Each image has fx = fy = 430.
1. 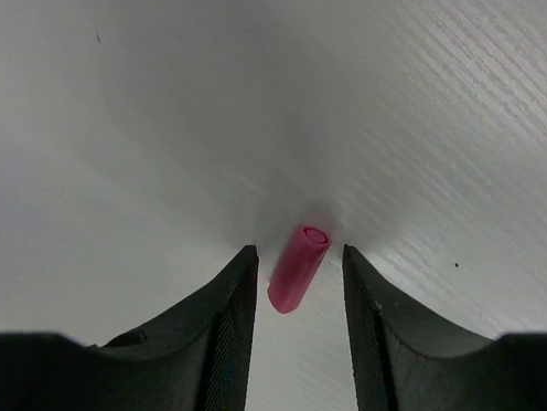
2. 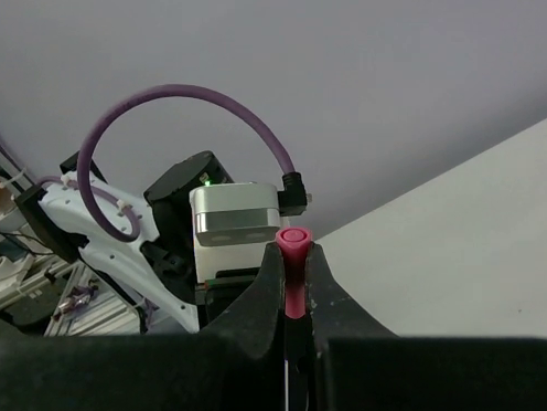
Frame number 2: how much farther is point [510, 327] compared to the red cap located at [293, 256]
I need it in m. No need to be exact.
The gap is 0.35m.
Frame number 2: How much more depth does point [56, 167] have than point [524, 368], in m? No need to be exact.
Approximately 0.70m.
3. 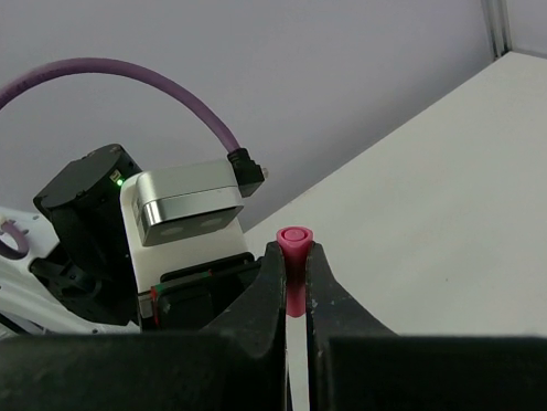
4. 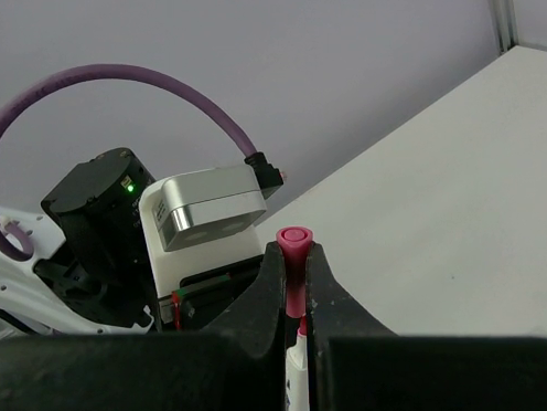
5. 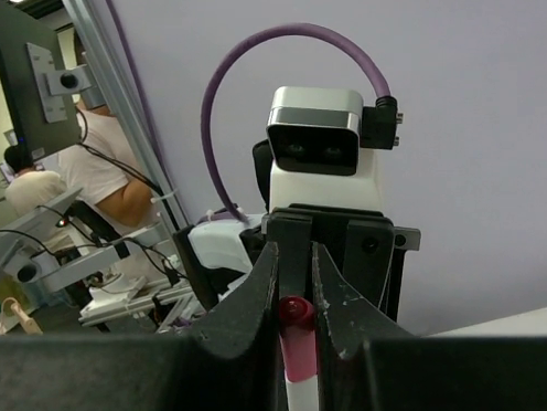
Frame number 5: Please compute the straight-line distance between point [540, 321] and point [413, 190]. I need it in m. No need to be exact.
roughly 0.27m
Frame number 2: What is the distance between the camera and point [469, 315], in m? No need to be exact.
The camera is 0.52m from point [469, 315].
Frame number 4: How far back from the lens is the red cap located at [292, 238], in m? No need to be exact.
0.14m, roughly.
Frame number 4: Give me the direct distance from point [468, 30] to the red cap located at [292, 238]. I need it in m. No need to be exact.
Best guess: 0.83m.
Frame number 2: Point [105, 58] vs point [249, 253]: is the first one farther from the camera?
Yes
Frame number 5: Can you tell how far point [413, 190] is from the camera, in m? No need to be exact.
Its depth is about 0.68m.
